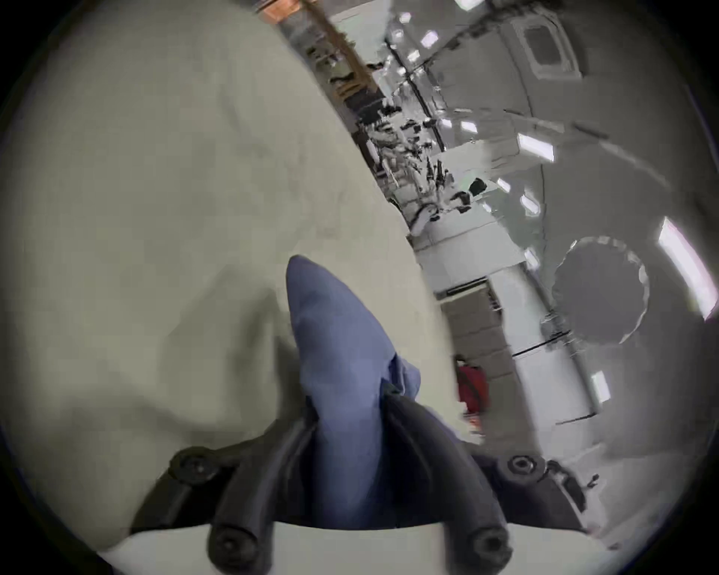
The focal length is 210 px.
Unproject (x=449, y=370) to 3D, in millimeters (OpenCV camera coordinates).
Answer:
(380, 351, 810)

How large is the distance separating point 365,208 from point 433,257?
123.19 inches

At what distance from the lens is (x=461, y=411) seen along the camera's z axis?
76.1cm

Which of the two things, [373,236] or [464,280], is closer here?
[373,236]

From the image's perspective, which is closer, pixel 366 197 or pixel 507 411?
pixel 366 197

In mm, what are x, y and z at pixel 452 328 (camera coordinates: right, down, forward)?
(592, 259, 1259)

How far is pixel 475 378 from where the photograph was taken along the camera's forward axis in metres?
0.885

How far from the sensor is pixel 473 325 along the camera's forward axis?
119.2 centimetres

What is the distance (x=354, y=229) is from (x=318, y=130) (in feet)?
0.834

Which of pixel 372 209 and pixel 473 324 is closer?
pixel 372 209

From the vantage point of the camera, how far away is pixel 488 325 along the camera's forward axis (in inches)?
44.69

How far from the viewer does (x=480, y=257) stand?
2.851 metres

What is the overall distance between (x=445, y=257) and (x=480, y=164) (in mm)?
3801

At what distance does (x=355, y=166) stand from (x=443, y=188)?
1.966 m

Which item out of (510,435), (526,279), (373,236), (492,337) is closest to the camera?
(373,236)

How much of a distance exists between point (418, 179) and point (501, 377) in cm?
354.4

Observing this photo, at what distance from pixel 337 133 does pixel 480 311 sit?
4.136 ft

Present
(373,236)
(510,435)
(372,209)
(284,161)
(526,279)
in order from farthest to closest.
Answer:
(526,279)
(510,435)
(372,209)
(373,236)
(284,161)

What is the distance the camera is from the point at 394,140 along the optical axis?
3030 millimetres

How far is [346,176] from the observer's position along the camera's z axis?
435 mm

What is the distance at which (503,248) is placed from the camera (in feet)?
8.870

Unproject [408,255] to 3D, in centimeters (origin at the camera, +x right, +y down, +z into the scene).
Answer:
(20.3, -13.7, 87.2)

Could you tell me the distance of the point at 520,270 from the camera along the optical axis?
6.616 metres
